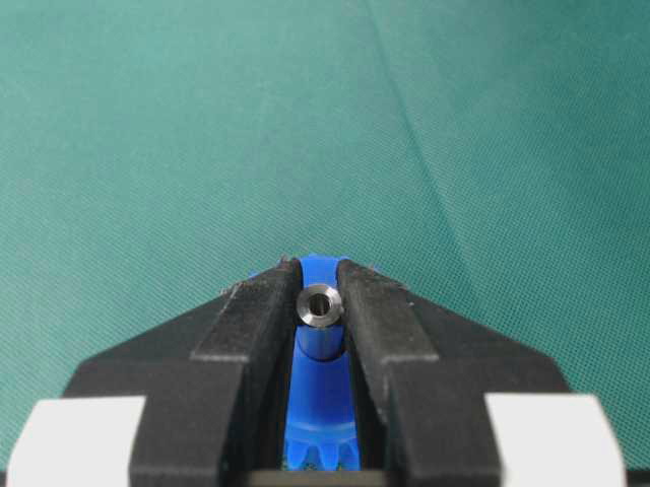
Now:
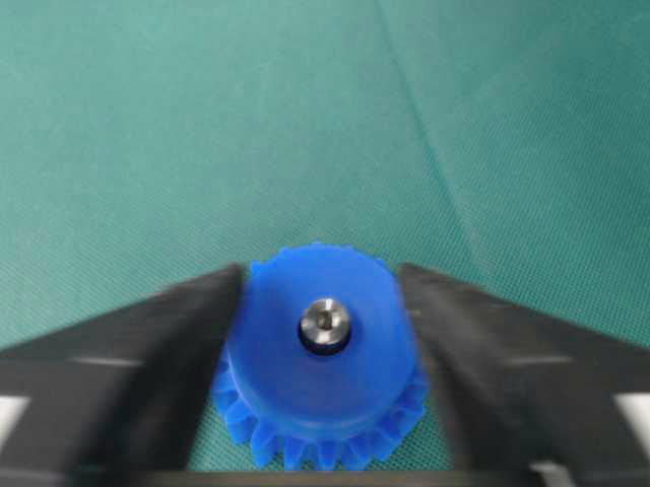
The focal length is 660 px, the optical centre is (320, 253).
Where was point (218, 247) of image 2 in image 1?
[220, 261]
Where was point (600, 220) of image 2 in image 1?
[589, 235]
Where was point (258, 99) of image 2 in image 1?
[258, 117]
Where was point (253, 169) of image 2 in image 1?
[254, 186]
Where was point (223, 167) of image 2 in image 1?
[225, 184]
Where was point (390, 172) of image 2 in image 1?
[386, 188]
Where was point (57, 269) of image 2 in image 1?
[64, 282]
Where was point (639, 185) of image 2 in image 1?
[627, 200]
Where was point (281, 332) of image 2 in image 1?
moved
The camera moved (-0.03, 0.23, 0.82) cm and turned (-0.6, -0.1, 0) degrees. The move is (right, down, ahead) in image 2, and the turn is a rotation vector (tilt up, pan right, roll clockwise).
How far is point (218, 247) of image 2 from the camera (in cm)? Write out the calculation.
Same point in image 1: (220, 261)
Lens distortion: small
Without the rotation = (220, 261) rotated by (0.6, 0.1, 0) degrees = (221, 254)
Shift in y = 254 - 247 = 7 px, too small to triangulate
Estimated depth: about 22.8 cm
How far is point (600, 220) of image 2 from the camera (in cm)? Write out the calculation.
Same point in image 1: (589, 235)
Lens distortion: small
Without the rotation = (589, 235) rotated by (0.6, 0.1, 0) degrees = (590, 228)
Shift in x = 590 - 600 = -10 px
Pixels from centre = 590 - 320 = 270 px
Depth = (focal length * move right - pixels from centre * move ahead) / shift = (660 * (-0.03) - 270 * 0.82) / (-10) = (-19.8 - 221.4) / (-10) = -241.2 / (-10) = 24.1 cm
